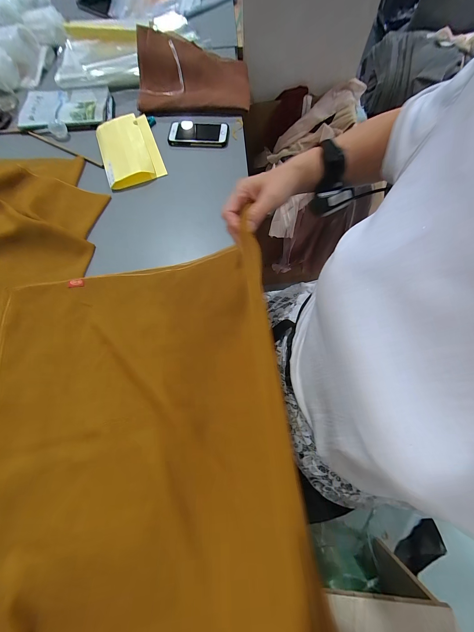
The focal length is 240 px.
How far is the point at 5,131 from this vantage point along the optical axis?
1.853 feet

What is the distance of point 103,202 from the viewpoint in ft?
1.688

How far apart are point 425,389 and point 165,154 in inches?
25.05

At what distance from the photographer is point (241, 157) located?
62.0cm

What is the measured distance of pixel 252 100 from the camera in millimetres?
734

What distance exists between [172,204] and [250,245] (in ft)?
1.202

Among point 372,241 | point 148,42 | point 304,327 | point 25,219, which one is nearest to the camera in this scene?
point 372,241

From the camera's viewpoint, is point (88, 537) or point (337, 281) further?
point (88, 537)

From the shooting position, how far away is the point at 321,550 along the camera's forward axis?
878 millimetres

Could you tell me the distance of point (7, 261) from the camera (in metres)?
0.444

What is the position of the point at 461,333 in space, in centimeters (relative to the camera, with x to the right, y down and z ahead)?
(14.4, 1.1, 15.6)

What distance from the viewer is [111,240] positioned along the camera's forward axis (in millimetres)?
603

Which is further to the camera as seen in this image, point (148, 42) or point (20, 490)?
point (148, 42)

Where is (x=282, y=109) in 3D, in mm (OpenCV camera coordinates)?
(149, -677, 797)

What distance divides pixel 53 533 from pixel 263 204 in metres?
0.530

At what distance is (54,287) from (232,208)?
1.186 feet

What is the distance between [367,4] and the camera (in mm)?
642

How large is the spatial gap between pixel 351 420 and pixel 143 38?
2.680 feet

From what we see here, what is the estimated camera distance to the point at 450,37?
103.4cm

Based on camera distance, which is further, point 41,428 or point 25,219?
point 25,219

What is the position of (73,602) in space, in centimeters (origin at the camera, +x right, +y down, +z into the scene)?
(-20.3, 35.6, 30.2)

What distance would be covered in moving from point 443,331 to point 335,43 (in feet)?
3.065

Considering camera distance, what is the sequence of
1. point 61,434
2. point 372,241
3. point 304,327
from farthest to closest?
point 61,434
point 304,327
point 372,241
